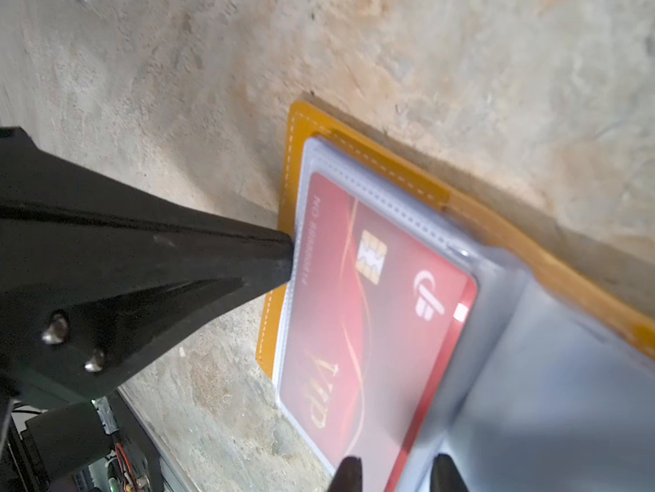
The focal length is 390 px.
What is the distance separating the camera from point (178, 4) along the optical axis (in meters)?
0.16

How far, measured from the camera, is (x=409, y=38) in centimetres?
8.7

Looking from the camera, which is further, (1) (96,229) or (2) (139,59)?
(2) (139,59)

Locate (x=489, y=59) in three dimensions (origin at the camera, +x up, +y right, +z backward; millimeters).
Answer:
(35, 33, -74)

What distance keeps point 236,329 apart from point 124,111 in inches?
4.97

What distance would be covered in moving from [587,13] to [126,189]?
11.4cm

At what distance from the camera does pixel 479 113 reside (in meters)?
0.08

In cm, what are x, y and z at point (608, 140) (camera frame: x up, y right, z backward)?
(1.7, 5.0, -6.1)

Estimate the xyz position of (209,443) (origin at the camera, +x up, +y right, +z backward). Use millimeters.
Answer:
(-121, -74, -265)

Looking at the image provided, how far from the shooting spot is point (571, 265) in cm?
7.0

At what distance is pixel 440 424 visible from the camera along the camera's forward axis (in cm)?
9.0

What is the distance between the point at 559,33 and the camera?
6.4 centimetres

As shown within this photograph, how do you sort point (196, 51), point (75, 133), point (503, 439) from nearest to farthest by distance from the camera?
point (503, 439) → point (196, 51) → point (75, 133)

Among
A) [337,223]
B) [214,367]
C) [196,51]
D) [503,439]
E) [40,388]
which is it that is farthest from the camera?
[214,367]

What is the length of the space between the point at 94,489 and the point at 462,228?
85.0 centimetres

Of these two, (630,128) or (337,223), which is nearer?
(630,128)

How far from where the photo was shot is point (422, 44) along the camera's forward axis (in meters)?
0.09

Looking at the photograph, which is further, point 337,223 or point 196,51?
point 196,51

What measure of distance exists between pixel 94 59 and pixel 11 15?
0.552 feet

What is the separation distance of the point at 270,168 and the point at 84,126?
0.667 ft

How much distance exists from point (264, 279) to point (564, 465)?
9.4cm

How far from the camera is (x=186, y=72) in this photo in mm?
167

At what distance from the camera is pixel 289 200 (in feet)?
0.43
